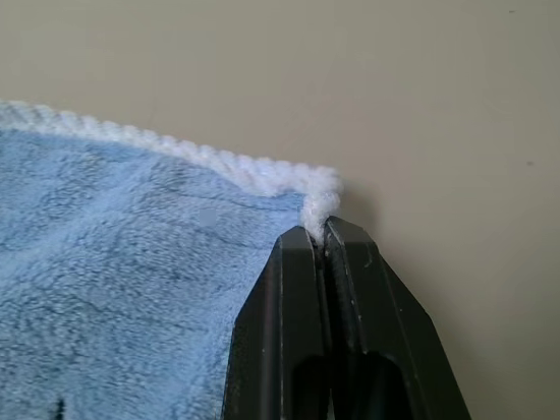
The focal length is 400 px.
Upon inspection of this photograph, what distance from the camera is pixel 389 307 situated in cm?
6.4

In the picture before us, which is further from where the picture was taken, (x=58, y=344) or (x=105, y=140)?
(x=105, y=140)

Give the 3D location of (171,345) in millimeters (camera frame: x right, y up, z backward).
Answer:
(-24, -29, -87)

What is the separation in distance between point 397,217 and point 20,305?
9.6 cm

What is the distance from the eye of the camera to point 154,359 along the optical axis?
0.279 feet

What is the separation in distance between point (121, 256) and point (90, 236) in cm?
1.1

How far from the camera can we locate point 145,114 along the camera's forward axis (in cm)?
13.4

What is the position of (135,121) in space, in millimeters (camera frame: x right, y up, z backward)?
(-48, 29, -132)

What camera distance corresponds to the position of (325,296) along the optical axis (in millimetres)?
72

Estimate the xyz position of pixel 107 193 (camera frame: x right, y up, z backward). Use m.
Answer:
(-0.046, 0.004, -0.107)

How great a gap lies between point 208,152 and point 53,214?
0.143 ft

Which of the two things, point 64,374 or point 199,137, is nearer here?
point 64,374

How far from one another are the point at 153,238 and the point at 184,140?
0.033 meters

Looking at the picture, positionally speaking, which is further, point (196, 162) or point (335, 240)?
point (196, 162)

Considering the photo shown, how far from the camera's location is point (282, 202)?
10.5cm

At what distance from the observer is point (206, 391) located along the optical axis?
80mm

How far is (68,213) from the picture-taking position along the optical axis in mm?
104

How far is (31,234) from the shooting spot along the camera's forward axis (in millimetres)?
100

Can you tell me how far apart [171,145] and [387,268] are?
71 millimetres

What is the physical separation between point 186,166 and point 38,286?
0.046 meters

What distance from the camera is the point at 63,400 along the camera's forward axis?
80mm
